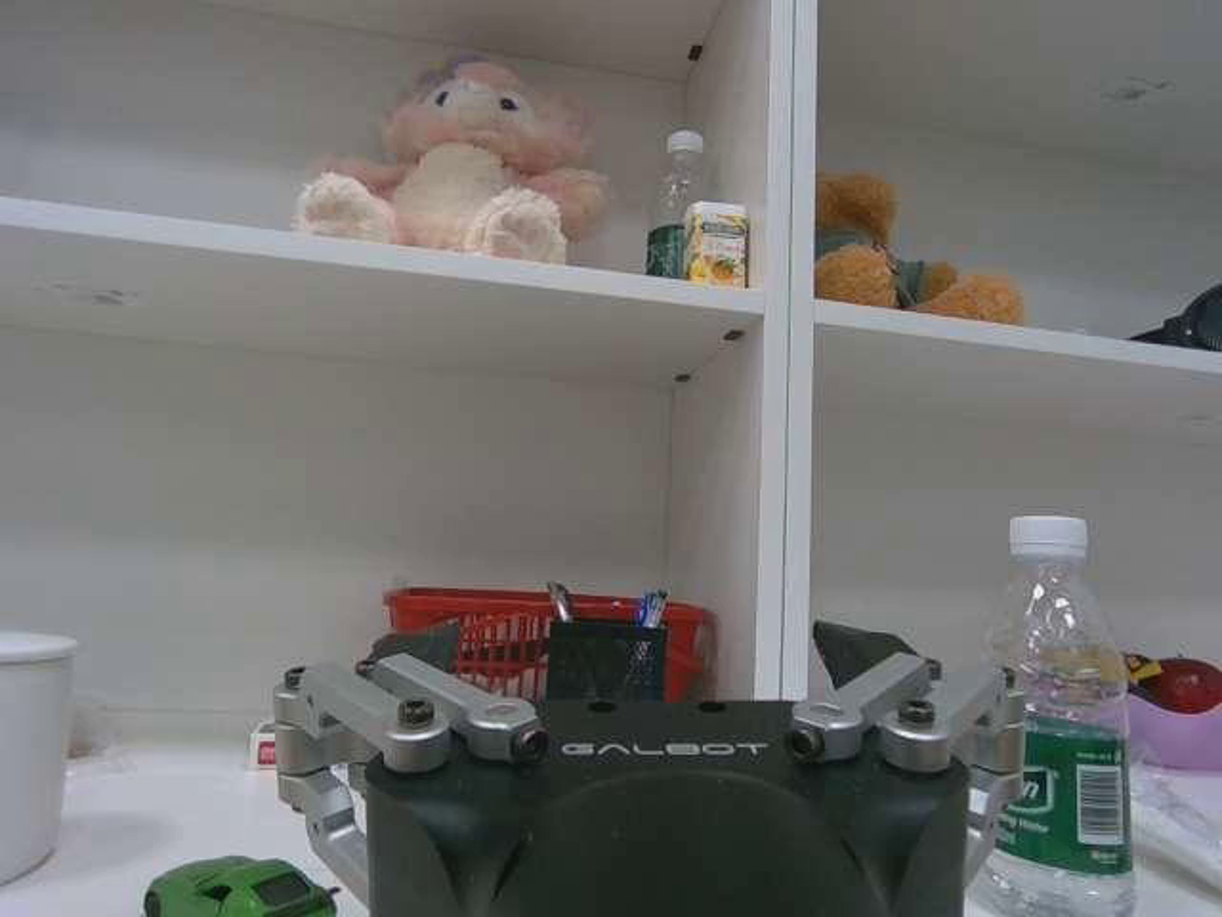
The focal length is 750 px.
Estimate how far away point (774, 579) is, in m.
0.512
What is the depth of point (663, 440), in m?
0.760
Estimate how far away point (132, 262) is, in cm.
49.6
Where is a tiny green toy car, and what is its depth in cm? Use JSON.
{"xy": [231, 887], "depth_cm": 26.8}
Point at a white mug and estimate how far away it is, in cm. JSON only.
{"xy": [35, 660], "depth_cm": 32.0}
